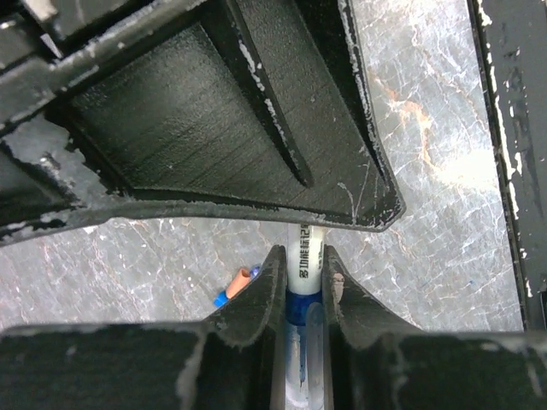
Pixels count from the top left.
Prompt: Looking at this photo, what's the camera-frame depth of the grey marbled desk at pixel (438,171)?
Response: Somewhere near 10.9 in.

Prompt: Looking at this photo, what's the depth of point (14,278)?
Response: Somewhere near 17.6 in.

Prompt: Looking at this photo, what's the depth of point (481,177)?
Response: Somewhere near 10.6 in.

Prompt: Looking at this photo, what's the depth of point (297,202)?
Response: Somewhere near 3.7 in.

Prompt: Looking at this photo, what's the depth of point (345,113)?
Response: Somewhere near 3.6 in.

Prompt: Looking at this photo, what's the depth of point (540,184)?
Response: Somewhere near 10.1 in.

